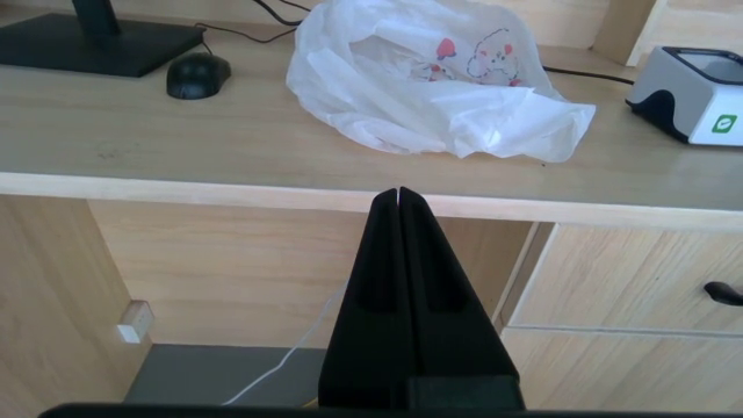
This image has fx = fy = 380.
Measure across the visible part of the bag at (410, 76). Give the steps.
Real span ≈ 24.4 cm
Edges: (288, 70), (549, 83)
Apparent span = √((549 − 288)² + (83 − 70)²) = 261 px
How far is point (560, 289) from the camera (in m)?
0.322
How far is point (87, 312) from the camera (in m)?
0.855
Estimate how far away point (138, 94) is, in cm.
37.3
